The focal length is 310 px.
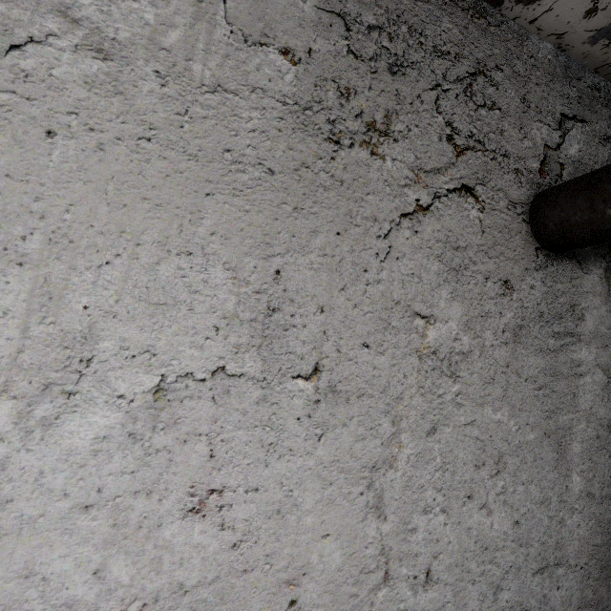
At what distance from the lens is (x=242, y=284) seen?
1.91 metres

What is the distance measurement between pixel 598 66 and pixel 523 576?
189 inches

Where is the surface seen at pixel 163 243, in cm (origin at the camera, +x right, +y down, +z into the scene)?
(-83, -36, 178)

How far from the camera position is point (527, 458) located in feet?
8.41

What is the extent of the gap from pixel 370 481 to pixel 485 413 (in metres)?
1.11

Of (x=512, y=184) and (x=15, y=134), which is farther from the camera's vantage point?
(x=512, y=184)

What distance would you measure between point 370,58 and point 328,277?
1.71m

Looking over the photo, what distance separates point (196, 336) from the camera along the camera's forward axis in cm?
181

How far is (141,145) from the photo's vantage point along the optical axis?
1.78m

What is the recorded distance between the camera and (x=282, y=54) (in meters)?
2.08

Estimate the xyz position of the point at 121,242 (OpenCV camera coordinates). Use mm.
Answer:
(-1032, -351, 1716)

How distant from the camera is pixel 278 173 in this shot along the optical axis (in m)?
2.02

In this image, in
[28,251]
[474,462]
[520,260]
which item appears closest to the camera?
[28,251]

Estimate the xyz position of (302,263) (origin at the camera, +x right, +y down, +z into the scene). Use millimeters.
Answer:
(-22, -277, 2041)

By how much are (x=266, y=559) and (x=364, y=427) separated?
0.99 metres

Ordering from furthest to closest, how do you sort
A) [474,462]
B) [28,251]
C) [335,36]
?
[474,462]
[335,36]
[28,251]

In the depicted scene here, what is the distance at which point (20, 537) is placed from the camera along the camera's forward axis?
4.94ft

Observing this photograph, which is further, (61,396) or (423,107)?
(423,107)

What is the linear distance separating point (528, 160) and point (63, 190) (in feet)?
11.7

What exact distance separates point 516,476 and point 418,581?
3.74ft

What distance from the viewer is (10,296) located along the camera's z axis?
155 centimetres

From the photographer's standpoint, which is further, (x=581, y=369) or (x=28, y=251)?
(x=581, y=369)

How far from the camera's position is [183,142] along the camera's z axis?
1850mm
